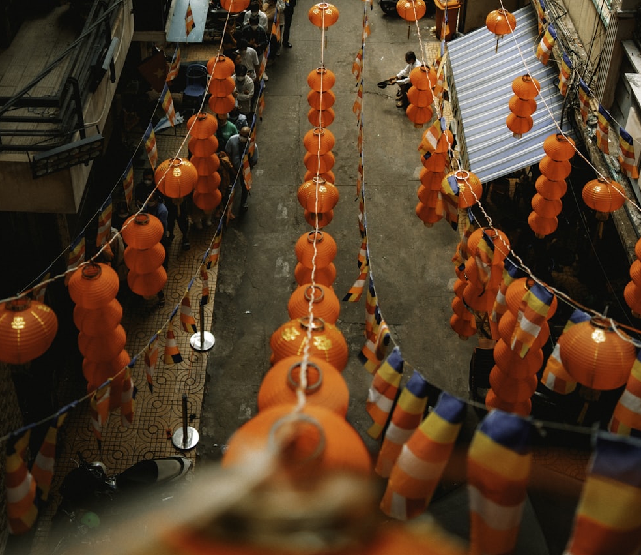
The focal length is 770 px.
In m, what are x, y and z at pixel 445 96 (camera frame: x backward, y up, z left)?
(-20.99, 4.93, -3.39)

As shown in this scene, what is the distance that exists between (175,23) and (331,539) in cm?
1514

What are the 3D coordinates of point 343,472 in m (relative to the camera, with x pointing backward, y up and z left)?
(-5.75, -1.45, -0.17)

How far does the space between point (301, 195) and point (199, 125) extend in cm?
272

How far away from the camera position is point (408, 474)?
648cm

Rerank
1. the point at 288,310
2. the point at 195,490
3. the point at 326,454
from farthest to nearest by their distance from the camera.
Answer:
the point at 288,310 → the point at 195,490 → the point at 326,454

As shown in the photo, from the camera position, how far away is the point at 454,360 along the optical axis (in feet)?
46.0

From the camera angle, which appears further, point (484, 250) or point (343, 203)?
point (343, 203)

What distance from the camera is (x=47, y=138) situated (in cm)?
1174

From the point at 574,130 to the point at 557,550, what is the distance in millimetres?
9261

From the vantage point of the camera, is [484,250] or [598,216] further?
[598,216]

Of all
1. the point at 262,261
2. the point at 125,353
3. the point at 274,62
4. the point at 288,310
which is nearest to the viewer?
the point at 288,310

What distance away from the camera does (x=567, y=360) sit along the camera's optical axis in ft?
27.1

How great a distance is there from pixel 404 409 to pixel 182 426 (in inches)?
251

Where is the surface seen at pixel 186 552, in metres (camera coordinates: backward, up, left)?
(-6.72, -2.39, 1.17)

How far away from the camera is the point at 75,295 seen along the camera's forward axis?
9.83m

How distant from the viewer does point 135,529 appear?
10619mm

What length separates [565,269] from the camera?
15612 millimetres

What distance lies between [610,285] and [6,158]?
10.4 metres

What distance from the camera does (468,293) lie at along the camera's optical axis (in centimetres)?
1195

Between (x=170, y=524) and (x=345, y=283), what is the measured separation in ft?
29.4

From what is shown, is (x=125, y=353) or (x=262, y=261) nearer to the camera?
(x=125, y=353)

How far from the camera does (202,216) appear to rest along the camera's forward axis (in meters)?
16.6
